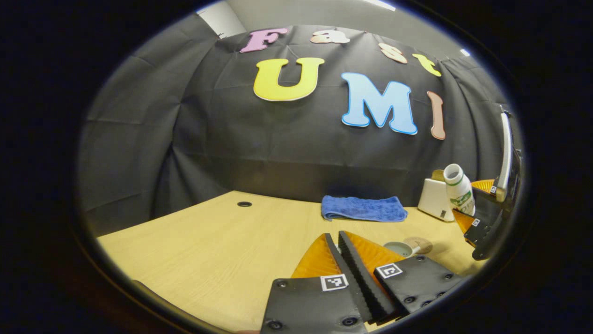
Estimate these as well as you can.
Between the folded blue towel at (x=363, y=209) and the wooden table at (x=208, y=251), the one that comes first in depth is the wooden table.
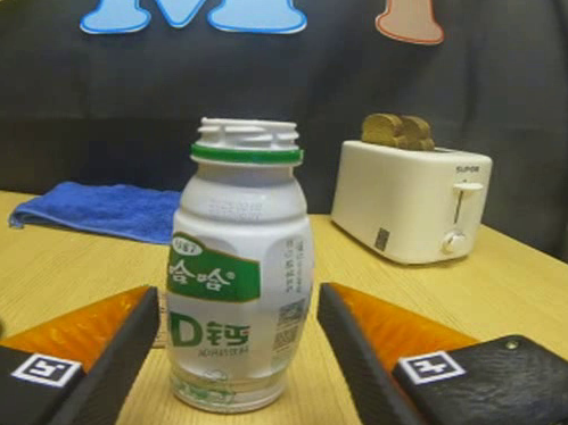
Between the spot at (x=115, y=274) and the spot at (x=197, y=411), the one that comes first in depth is the spot at (x=197, y=411).
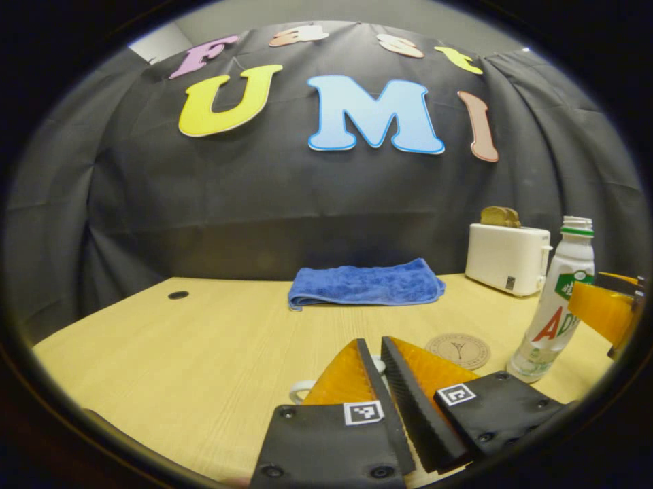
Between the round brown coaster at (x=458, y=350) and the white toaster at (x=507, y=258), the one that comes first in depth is the round brown coaster.
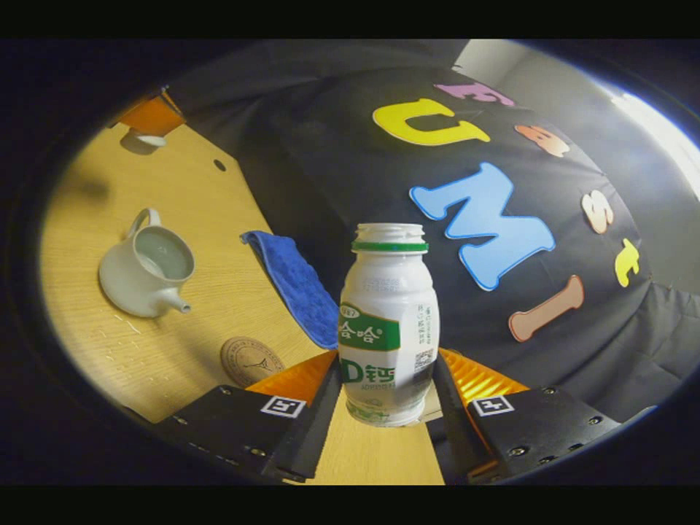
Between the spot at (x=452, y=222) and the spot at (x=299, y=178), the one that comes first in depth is the spot at (x=452, y=222).
